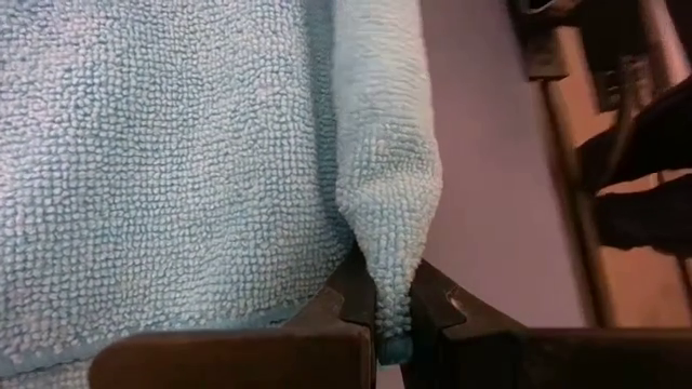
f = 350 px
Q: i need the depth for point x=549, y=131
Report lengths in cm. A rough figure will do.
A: That's 15 cm.
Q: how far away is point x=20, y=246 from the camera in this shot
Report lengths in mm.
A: Depth: 85 mm.
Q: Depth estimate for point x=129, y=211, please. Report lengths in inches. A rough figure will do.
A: The depth is 4 in.
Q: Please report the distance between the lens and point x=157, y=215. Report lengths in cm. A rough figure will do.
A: 10 cm from the camera.
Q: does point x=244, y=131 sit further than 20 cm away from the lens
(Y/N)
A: N.
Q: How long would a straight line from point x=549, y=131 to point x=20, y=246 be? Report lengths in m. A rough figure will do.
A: 0.19 m
